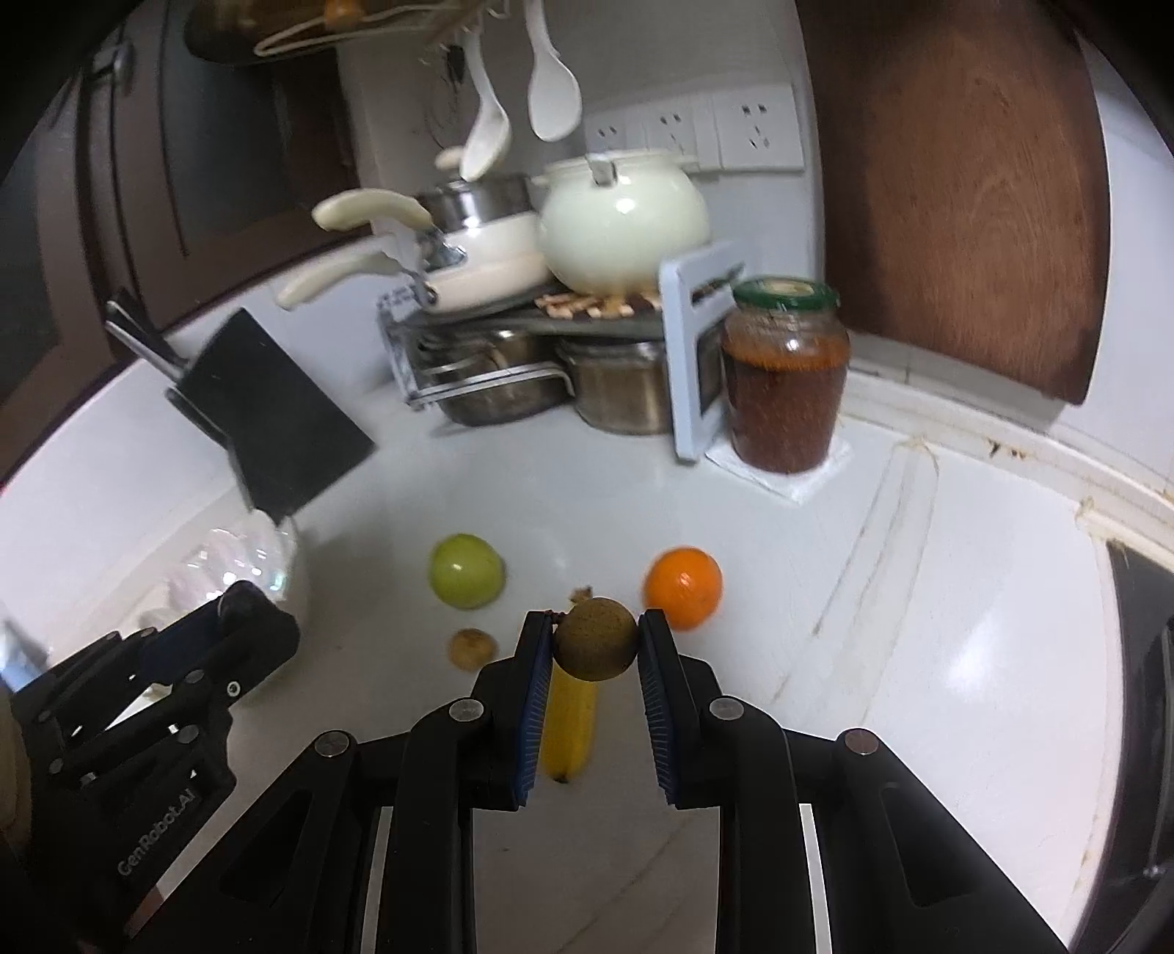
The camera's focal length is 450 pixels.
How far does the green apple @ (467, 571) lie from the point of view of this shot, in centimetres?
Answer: 26.9 centimetres, roughly.
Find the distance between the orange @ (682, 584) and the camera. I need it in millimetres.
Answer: Approximately 233 millimetres.
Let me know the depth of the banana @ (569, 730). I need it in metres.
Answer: That's 0.193 metres.
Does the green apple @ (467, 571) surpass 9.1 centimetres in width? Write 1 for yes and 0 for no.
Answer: 0
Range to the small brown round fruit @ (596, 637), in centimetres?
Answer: About 10.8 centimetres from the camera.
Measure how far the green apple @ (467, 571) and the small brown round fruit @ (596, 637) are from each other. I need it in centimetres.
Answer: Somewhere around 17.9 centimetres.
